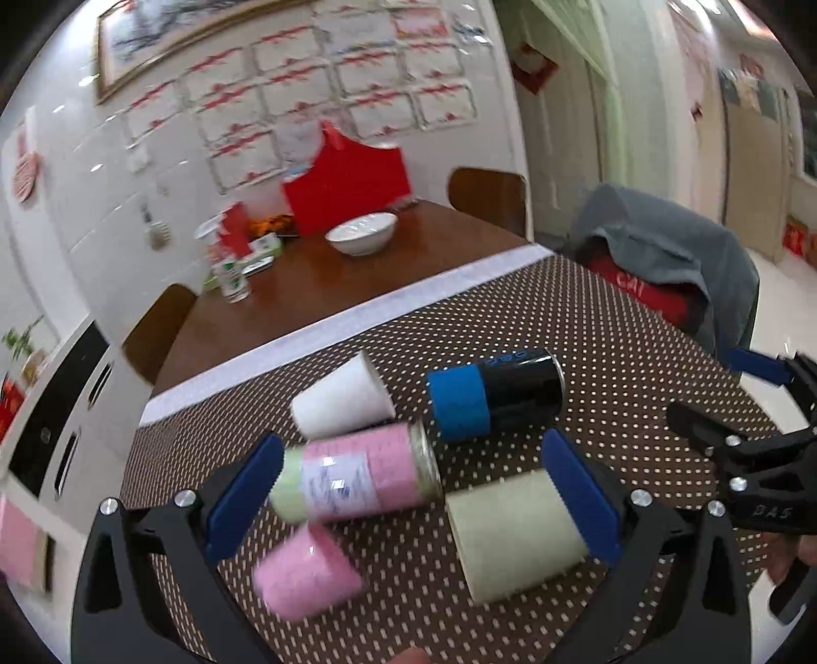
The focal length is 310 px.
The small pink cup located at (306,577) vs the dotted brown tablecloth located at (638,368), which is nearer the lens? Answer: the small pink cup
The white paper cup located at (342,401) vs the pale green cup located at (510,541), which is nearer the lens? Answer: the pale green cup
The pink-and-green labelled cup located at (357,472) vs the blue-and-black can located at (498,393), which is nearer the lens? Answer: the pink-and-green labelled cup
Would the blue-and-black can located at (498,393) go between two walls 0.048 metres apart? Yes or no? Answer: no
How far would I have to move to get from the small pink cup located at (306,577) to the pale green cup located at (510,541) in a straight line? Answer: about 13.0 centimetres
